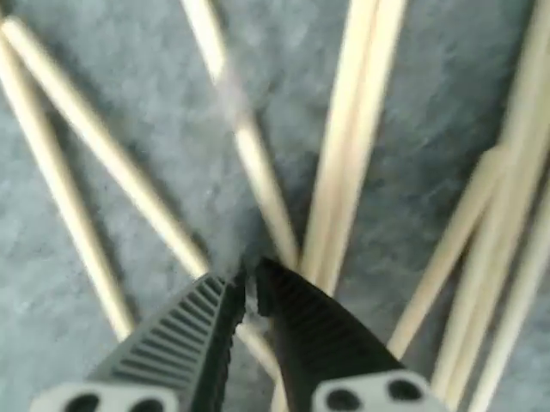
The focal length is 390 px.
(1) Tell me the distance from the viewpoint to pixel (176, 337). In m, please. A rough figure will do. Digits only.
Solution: 0.09
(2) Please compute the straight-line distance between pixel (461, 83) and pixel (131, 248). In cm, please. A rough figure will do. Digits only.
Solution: 10
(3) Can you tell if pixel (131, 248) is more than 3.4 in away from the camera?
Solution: Yes.
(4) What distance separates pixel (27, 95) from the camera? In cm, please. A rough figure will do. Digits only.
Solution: 9
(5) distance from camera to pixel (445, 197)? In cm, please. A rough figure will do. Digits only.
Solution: 11
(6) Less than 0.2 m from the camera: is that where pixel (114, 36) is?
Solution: Yes.
